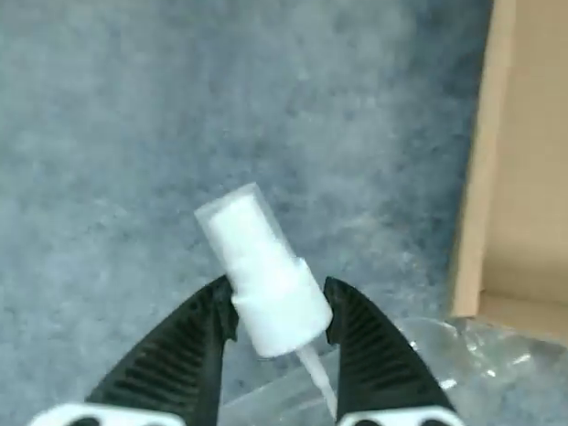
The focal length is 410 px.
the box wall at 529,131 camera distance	5.2 inches
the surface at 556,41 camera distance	5.0 inches
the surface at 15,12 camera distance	8.6 inches
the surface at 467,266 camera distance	4.1 inches
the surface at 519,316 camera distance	4.7 inches
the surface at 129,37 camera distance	7.5 inches
